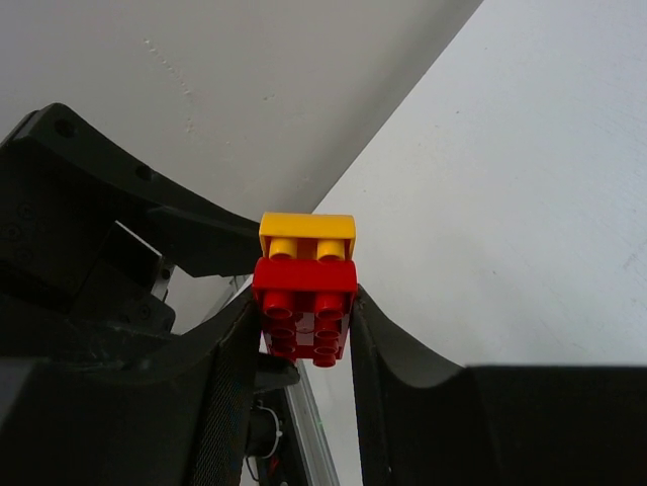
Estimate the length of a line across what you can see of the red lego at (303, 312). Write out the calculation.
Actual size ≈ 2.7 cm
Edge pixels: (262, 311), (348, 314)
Size in pixels = √((348 - 262)² + (314 - 311)²) = 86 px
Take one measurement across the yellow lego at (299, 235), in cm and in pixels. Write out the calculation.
Actual size ≈ 3.1 cm
Edge pixels: (259, 234), (354, 238)
Size in pixels = √((354 - 259)² + (238 - 234)²) = 95 px
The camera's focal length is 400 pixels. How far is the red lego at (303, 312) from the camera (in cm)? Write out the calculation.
Depth = focal length · actual size / size in pixels = 400 · 2.7 / 86 = 12.6 cm
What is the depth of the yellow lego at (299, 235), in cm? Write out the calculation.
Depth = focal length · actual size / size in pixels = 400 · 3.1 / 95 = 13.1 cm
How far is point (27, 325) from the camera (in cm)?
12.2
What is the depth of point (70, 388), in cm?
3.9
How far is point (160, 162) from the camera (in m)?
0.591
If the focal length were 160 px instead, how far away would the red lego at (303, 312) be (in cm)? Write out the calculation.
Depth = focal length · actual size / size in pixels = 160 · 2.7 / 86 = 5.0 cm
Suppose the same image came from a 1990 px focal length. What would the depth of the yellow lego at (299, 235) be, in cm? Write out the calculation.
Depth = focal length · actual size / size in pixels = 1990 · 3.1 / 95 = 64.9 cm
